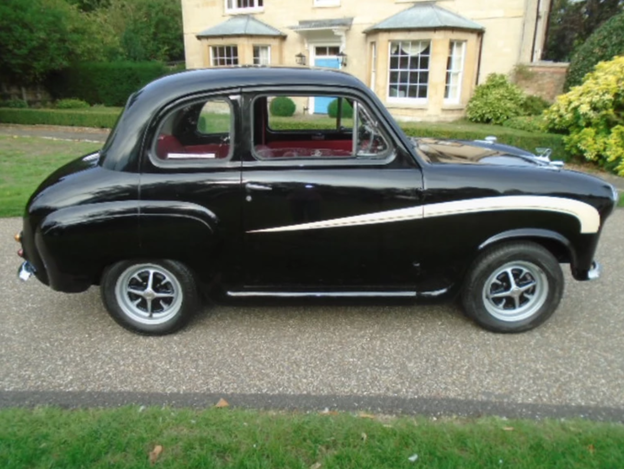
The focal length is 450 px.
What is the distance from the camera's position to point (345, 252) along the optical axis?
3.23 metres

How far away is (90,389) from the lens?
2830 mm

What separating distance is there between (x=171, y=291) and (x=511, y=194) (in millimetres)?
2582

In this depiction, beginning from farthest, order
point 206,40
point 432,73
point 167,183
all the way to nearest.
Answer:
1. point 206,40
2. point 432,73
3. point 167,183

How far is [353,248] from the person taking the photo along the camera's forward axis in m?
3.22

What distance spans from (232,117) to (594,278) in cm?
300

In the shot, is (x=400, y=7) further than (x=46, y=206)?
Yes

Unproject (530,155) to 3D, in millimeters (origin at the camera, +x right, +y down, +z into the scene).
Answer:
(1910, -695, 3916)

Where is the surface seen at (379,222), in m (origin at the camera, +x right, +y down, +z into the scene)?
(0.47, -0.09, 3.16)

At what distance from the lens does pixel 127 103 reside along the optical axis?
3422 millimetres

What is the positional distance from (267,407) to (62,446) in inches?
43.1

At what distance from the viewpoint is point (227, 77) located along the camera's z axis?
10.4 feet

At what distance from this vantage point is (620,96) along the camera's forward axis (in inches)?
348

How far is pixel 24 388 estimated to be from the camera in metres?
2.83

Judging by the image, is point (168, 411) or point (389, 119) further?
point (389, 119)

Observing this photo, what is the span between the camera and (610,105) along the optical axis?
8.97 m

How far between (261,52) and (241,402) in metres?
18.1

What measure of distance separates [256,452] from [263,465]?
9cm

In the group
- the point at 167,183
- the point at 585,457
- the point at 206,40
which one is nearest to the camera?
the point at 585,457

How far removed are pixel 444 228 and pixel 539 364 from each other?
3.74 feet

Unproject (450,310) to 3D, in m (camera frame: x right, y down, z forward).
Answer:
(1.19, 0.65, 3.84)

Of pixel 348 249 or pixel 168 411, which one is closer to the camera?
pixel 168 411

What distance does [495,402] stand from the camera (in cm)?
273
